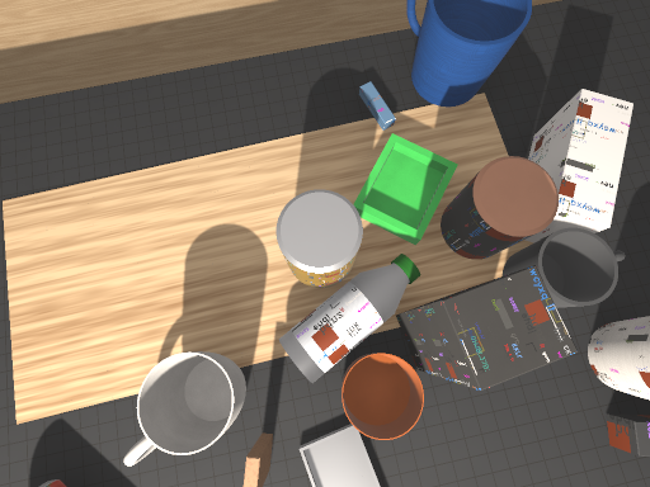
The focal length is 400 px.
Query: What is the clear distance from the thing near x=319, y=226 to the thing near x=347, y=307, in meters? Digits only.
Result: 0.007
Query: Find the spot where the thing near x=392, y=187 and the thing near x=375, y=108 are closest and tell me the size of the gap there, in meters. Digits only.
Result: 0.018
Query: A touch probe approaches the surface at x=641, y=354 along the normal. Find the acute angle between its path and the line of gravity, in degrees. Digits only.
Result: 88
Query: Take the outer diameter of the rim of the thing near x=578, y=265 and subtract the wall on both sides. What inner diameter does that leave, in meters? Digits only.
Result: 0.064
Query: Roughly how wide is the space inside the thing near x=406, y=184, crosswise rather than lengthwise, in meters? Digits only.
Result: 0.065
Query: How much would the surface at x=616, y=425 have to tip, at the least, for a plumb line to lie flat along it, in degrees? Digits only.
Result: 0
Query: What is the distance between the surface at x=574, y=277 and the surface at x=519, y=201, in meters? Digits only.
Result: 0.135
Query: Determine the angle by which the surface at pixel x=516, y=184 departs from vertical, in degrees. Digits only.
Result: 90
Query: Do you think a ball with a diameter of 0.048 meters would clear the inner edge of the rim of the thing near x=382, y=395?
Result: Yes
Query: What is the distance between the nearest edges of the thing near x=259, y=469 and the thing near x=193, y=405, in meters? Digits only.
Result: 0.026
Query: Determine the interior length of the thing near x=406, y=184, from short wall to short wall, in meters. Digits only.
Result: 0.081
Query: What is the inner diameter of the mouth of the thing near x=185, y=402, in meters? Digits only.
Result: 0.075
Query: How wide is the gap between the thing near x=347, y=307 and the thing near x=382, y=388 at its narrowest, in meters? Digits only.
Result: 0.010
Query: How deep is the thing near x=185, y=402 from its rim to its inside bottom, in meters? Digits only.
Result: 0.087
